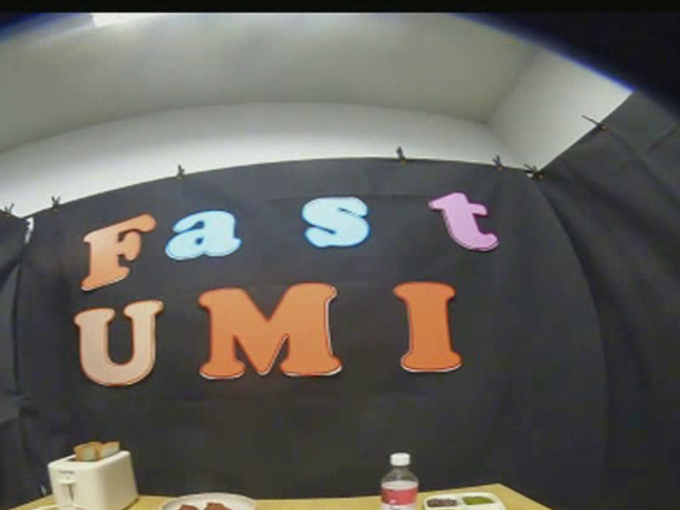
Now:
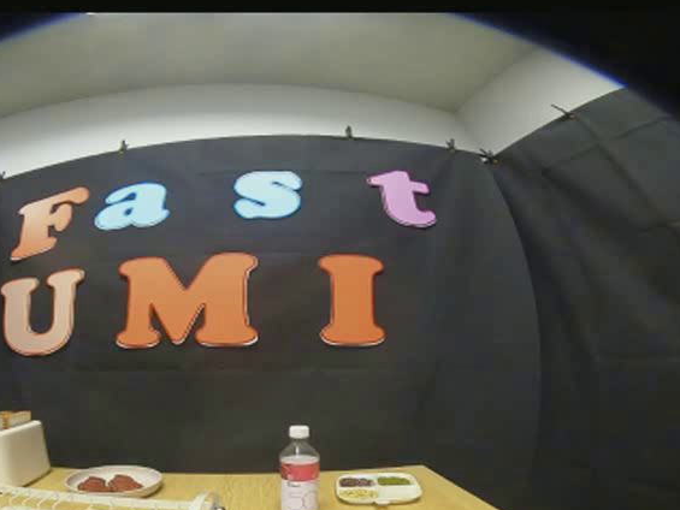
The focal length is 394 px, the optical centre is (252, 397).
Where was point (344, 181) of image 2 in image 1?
[407, 205]
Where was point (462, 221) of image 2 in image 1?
[522, 242]
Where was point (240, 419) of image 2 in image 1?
[325, 445]
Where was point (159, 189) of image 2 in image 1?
[227, 217]
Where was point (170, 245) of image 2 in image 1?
[246, 275]
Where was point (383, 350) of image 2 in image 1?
[460, 375]
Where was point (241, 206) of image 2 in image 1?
[312, 234]
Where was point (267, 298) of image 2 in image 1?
[348, 328]
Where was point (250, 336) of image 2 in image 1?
[334, 365]
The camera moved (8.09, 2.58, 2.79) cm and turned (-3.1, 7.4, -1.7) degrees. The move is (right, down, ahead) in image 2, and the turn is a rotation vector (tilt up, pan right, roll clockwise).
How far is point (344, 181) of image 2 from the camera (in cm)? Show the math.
Same point in image 1: (407, 205)
Lens distortion: too large to triangulate
Depth ~ 85.2 cm
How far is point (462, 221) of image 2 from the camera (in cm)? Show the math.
Same point in image 1: (522, 242)
Lens distortion: too large to triangulate
Depth ~ 83.6 cm
